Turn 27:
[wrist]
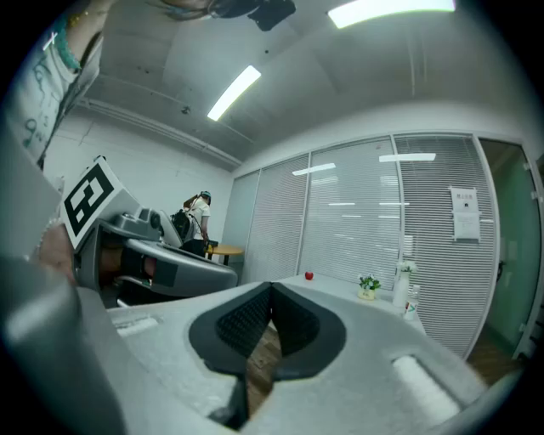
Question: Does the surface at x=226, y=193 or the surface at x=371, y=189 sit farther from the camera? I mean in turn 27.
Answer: surface at x=226, y=193

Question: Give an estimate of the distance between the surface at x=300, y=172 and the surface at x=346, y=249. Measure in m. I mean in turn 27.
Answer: 1.28

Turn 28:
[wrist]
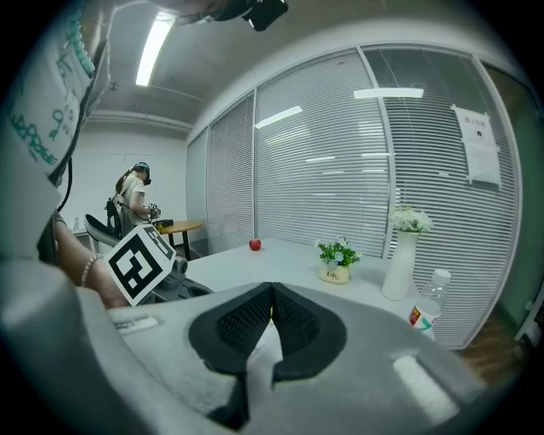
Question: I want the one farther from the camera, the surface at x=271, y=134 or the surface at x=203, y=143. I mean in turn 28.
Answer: surface at x=203, y=143

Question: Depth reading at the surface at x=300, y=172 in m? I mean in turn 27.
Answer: 1.90

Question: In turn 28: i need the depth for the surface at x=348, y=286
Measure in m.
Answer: 0.42

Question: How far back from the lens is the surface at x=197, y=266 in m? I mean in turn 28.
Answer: 0.57

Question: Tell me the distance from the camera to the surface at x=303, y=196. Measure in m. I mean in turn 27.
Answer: 1.76

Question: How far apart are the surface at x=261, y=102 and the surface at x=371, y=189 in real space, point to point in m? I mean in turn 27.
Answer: 2.69

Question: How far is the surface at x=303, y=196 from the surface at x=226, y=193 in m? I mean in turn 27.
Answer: 2.26

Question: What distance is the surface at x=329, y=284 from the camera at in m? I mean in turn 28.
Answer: 0.45

